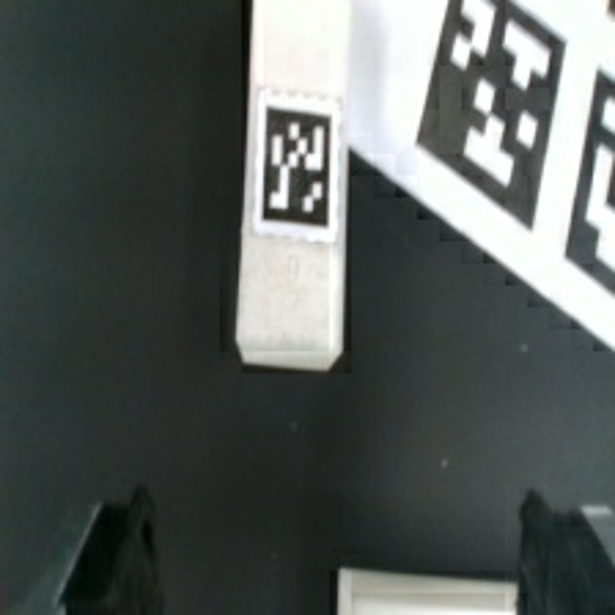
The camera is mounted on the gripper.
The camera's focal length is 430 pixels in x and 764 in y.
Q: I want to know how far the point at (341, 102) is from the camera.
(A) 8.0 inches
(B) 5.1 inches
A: B
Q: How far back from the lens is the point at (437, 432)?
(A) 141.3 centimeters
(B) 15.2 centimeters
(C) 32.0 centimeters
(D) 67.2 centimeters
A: B
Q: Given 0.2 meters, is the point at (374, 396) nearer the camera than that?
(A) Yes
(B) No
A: A
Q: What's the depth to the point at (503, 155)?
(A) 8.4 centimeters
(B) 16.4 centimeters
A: B
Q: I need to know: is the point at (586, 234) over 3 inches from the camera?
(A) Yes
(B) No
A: A
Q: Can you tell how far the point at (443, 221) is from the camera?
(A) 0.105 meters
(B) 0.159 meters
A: B
